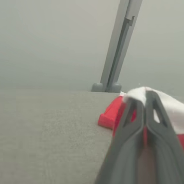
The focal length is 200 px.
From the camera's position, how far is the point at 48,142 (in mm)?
300

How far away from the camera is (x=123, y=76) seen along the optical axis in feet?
2.497

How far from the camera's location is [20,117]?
339 mm

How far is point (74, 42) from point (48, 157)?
1.436ft

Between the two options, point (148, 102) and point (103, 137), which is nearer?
point (148, 102)

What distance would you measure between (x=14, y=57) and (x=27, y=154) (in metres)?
0.427

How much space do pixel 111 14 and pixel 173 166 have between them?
0.620 m

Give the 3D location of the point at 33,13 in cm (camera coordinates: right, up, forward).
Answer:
(-15.2, 21.3, 58.5)

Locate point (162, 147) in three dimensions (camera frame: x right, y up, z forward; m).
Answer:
(0.025, -0.020, 0.070)

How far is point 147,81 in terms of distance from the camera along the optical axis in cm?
78.8

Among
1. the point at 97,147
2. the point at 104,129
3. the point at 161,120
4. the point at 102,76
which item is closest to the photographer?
the point at 161,120

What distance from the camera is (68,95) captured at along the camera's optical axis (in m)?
0.421

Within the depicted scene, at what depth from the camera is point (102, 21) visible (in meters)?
0.627

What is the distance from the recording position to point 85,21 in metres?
0.620

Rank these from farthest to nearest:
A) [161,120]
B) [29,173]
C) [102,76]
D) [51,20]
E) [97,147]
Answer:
1. [102,76]
2. [51,20]
3. [97,147]
4. [29,173]
5. [161,120]

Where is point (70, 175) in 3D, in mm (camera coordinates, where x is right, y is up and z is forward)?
(-24, -100, 258)

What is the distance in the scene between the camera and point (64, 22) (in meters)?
0.613

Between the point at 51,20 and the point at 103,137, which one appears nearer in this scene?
the point at 103,137

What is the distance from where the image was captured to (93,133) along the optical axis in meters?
0.329

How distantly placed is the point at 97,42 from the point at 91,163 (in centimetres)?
46.1

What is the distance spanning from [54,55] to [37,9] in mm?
138

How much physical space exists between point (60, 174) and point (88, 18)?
1.569 feet

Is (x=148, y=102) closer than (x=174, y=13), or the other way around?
(x=148, y=102)
